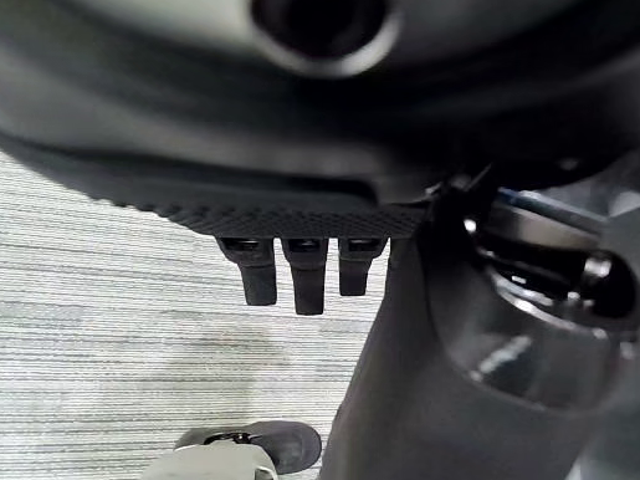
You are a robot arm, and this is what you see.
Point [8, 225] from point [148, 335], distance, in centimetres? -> around 23.9 cm
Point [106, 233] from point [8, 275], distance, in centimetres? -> around 13.1 cm
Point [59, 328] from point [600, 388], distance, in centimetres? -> around 63.4 cm
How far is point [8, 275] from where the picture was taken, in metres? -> around 0.542 m
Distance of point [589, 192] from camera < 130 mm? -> yes
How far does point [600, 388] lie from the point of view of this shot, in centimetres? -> around 5.2 cm
